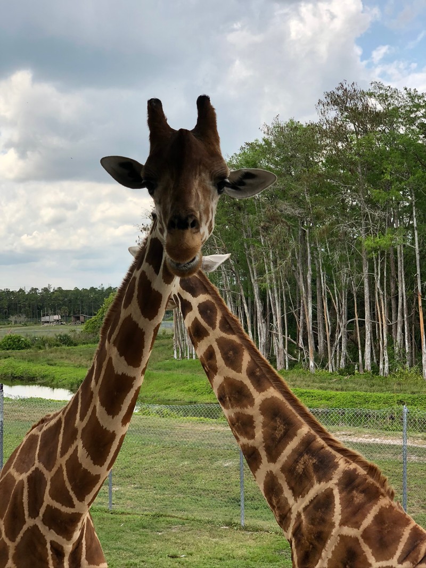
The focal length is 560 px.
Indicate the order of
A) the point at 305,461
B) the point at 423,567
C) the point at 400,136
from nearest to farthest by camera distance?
the point at 423,567
the point at 305,461
the point at 400,136

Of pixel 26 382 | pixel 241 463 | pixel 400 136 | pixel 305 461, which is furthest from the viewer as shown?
pixel 26 382

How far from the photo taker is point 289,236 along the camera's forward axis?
3309 cm

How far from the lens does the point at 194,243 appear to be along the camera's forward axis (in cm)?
220

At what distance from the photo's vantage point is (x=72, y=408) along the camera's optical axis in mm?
3023

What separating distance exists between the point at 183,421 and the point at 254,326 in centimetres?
2532

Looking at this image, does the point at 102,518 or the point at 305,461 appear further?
the point at 102,518

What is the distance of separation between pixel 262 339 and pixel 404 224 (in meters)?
10.9

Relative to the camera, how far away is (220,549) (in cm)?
759

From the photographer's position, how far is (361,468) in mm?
2686

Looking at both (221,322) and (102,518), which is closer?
(221,322)

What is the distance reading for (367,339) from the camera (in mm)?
28703

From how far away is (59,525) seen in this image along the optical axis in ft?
9.35

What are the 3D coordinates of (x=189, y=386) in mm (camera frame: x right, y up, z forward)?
(-1157, -4994, 27469)

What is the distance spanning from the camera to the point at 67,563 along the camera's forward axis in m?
2.91

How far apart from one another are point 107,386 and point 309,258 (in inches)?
1113

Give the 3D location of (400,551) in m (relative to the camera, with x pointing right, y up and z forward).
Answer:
(0.78, -1.12, 2.36)

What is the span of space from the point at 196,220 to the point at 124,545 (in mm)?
6778

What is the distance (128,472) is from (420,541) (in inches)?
407

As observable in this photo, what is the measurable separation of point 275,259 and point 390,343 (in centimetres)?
825

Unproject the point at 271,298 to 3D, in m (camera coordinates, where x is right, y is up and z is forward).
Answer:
(3.58, -0.91, 34.19)

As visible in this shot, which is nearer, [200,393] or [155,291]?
[155,291]

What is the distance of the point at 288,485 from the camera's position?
2805mm
